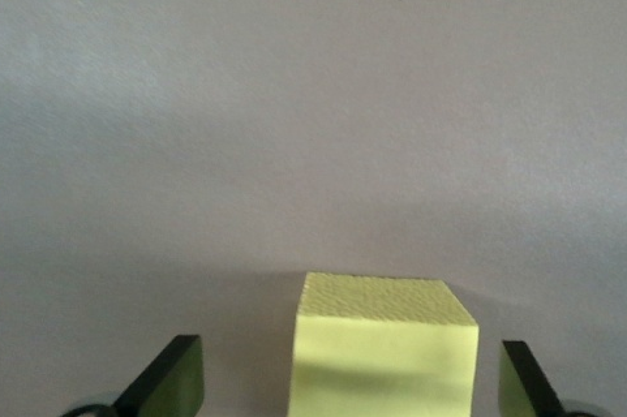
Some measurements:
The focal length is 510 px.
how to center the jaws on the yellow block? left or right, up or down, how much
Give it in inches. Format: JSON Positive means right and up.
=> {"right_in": 0.4, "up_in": 0.3}
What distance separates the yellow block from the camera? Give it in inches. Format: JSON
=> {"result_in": 6.4}
